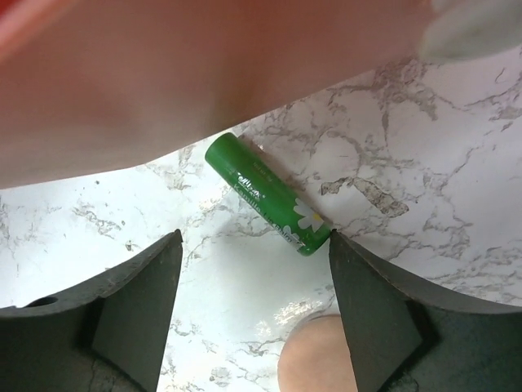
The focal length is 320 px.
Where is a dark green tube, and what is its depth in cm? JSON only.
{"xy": [302, 226], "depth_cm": 14.1}
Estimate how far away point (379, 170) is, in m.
0.144
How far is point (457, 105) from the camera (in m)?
0.131
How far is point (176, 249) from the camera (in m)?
0.141
